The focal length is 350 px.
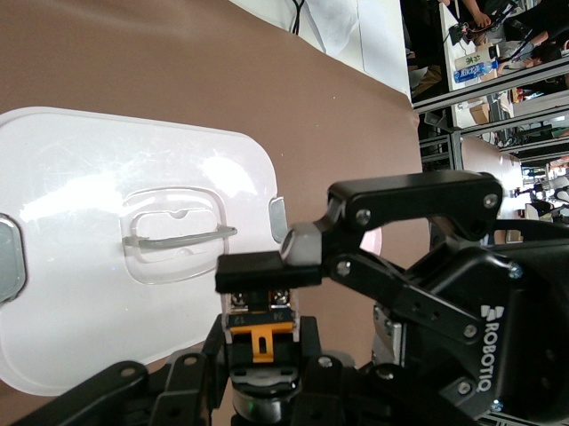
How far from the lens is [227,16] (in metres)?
0.634

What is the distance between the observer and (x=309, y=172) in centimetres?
78.2

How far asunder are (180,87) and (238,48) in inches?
6.69

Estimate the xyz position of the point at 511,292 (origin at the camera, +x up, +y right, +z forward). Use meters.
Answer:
(-0.031, 0.092, 0.140)

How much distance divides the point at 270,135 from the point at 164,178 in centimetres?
37.5

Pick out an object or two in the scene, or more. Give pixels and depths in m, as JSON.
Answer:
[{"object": "orange switch", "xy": [260, 331], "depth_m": 0.127}]

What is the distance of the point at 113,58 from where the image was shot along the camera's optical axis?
47.0cm

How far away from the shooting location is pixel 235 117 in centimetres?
62.8

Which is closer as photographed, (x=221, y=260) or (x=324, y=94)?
(x=221, y=260)

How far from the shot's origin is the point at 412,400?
96mm

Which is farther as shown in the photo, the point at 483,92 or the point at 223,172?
the point at 483,92

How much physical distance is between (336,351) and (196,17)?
24.41 inches

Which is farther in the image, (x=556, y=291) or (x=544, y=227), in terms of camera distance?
(x=544, y=227)

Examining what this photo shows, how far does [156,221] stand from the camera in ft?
1.124

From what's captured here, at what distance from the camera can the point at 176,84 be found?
54.2 cm

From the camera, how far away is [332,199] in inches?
5.12

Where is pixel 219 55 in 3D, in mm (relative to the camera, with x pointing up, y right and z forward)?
(288, -121, 611)

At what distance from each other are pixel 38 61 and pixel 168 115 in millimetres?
168
